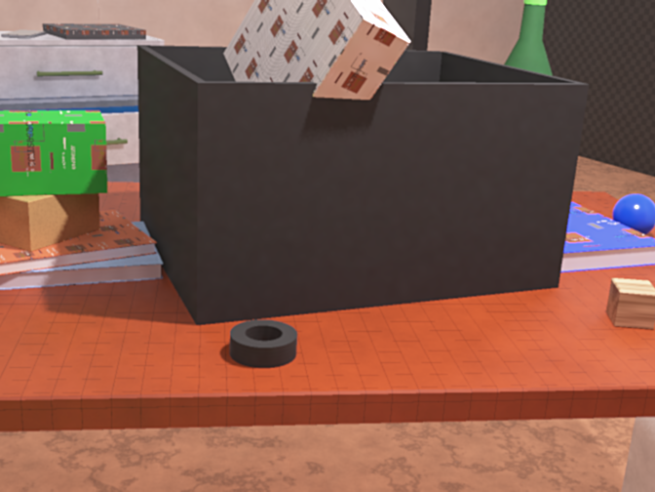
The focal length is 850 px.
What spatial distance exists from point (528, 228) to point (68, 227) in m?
0.481

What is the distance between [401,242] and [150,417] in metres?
0.303

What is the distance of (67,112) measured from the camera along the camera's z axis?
0.894 metres

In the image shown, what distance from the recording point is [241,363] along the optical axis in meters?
0.705

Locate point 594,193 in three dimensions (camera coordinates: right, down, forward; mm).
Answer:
(422, -83, 1334)

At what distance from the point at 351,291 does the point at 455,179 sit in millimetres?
150

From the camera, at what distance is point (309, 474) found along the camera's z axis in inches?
64.13

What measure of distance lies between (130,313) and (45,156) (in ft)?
0.617

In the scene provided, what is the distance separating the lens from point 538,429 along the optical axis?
6.033ft

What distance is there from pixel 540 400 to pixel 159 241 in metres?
0.444

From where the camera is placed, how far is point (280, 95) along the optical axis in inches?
28.95

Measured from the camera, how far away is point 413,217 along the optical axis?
0.824 metres

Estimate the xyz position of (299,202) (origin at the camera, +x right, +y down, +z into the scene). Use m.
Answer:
(-0.025, -0.040, 0.774)

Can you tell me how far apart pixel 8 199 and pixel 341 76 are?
362 mm

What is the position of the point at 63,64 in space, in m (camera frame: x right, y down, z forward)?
(-0.659, -0.452, 2.121)

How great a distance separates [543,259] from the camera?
90.0cm

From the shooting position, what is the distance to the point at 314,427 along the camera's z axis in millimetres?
1798

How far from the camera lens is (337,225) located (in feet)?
2.612
